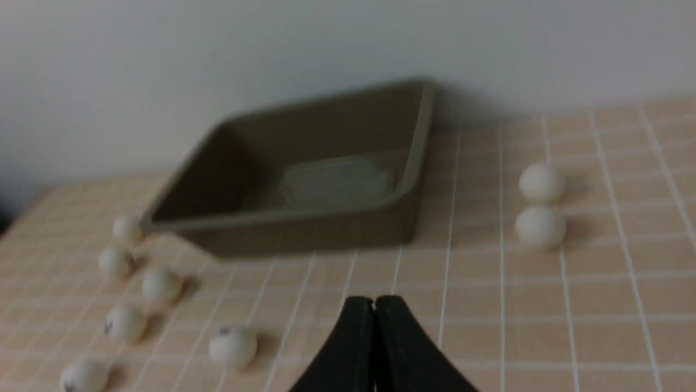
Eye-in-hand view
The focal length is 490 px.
[request] Based on the photo, is the matte white ball seen at (232, 344) narrow enough to grip with fingers that open to 2.2 inches?
[reply] yes
[request] In the camera view, which way is the matte white ball seen at (232, 344) from the table tennis ball seen at (540, 225): left or right?
[reply] left
[request] When the matte white ball seen at (232, 344) is moved to the table tennis ball seen at (540, 225), is the motion up or down in the image?
[reply] up
[request] Compared with 0.7 inches, is the table tennis ball seen at (540, 225) narrower?
[reply] no
